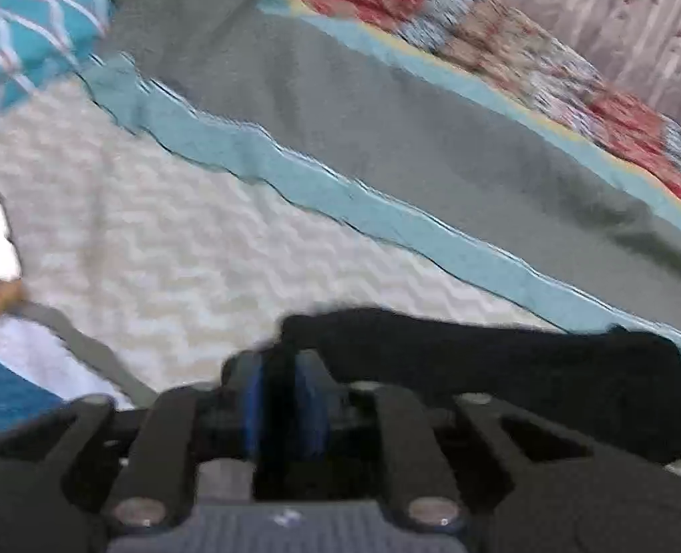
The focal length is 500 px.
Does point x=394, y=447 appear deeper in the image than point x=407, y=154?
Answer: No
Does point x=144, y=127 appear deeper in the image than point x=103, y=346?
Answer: Yes
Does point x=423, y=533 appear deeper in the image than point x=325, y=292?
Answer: No
